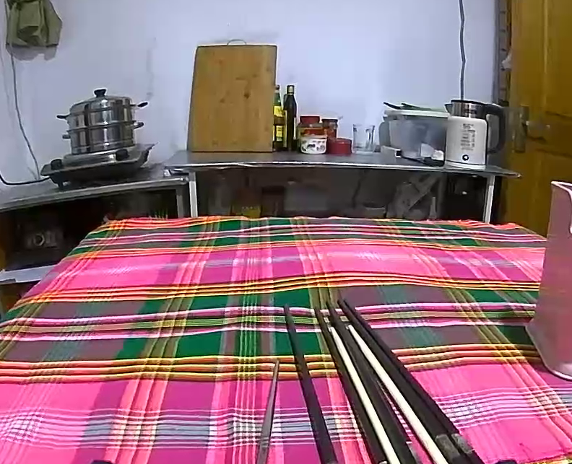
### how far away is the surface at (x=58, y=110) from the camera in this shot
Give it in m. No need to be exact.
~1.60 m

### depth check: the surface at (x=214, y=197) beyond the surface at (x=223, y=415)?
Yes

### how far the surface at (x=549, y=322) from the surface at (x=114, y=251)
Give it in m. No need to be exact.
~0.52 m

### What is the direct line distance between the surface at (x=214, y=197) and the surface at (x=58, y=110), in m? No need to be exact.
~0.77 m

